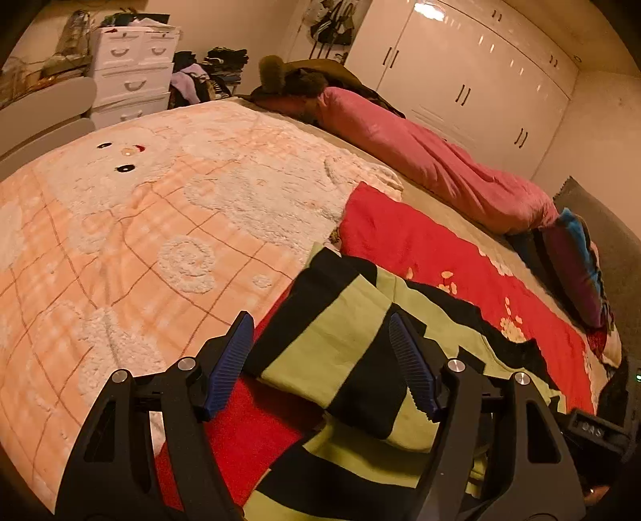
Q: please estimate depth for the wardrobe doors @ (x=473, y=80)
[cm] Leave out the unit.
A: 162.3
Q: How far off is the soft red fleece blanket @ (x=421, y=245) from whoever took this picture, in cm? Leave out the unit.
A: 36.5
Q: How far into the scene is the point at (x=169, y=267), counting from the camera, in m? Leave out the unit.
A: 0.201
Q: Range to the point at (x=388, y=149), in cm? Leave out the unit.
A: 69.6
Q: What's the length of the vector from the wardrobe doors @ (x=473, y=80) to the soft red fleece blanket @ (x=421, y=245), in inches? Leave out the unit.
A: 99.1
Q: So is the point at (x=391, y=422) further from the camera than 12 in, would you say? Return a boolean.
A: false
